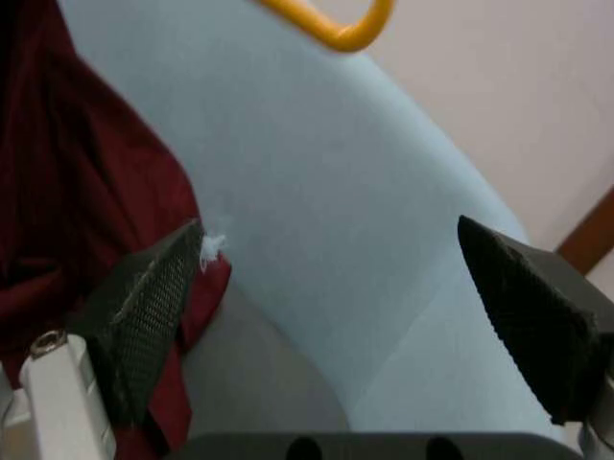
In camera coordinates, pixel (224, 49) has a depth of 0.537 m.
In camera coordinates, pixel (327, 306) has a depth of 0.567 m.
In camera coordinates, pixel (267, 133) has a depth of 0.545 m.
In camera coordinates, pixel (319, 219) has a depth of 0.547 m.
